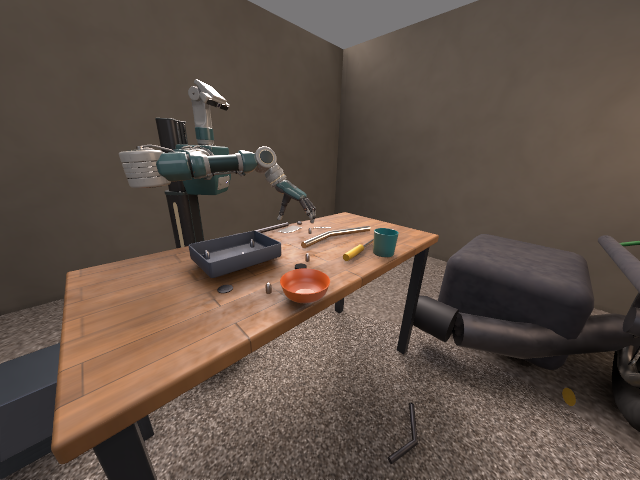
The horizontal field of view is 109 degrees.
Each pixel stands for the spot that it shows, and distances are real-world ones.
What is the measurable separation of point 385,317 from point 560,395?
932 millimetres

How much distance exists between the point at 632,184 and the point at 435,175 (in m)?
1.340

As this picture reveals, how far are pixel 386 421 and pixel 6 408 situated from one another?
4.534 ft

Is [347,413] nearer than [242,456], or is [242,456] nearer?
[242,456]

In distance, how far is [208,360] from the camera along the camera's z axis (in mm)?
413

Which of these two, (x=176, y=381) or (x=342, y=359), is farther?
(x=342, y=359)

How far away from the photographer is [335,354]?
4.463ft

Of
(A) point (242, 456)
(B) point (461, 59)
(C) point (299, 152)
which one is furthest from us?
(C) point (299, 152)

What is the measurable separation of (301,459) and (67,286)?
97.9 cm

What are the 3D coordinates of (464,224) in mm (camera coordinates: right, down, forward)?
(1527, -164, 2431)

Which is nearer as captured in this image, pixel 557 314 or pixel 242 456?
pixel 242 456

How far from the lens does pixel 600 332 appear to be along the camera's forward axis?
112.4 centimetres

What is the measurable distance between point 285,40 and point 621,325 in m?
3.386

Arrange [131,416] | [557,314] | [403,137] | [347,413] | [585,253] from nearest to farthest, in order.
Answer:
[131,416] < [347,413] < [557,314] < [585,253] < [403,137]

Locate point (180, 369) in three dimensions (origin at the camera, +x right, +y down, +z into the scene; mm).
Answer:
(-239, 221, 393)

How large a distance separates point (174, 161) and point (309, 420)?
1137 mm

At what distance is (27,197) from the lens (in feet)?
4.979

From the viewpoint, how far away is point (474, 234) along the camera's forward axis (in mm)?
2386

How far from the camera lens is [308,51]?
264.7cm

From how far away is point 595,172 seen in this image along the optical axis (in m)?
1.731

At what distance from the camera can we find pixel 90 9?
149.1 centimetres

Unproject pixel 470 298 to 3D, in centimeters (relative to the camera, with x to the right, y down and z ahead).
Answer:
(90.7, 35.3, 138.7)

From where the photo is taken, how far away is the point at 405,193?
2.815 m
